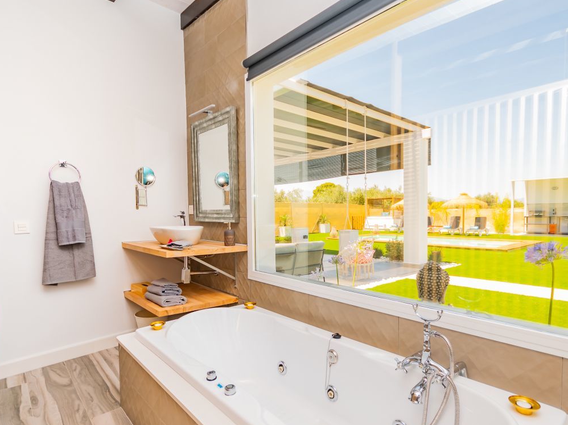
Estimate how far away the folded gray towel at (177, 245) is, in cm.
252.1
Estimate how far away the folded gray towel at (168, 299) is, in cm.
252.5
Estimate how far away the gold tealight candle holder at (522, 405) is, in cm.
121.2
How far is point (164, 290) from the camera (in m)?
2.613
